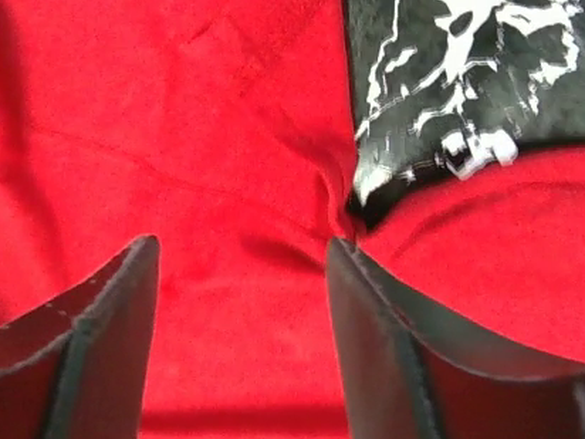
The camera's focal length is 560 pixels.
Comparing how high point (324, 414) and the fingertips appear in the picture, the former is lower.
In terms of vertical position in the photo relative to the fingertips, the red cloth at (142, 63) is further up.
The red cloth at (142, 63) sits 10.7 cm from the gripper's fingertips.
